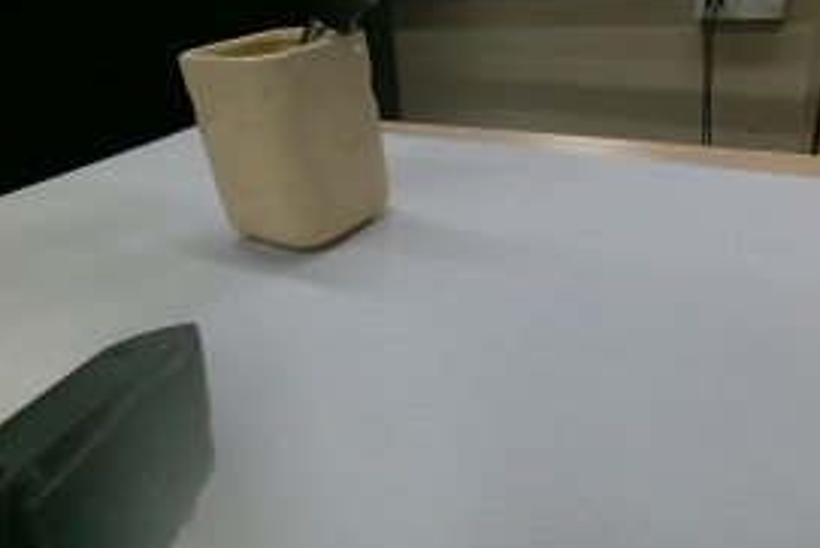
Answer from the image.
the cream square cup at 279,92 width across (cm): 9.6
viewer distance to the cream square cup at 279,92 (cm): 32.7
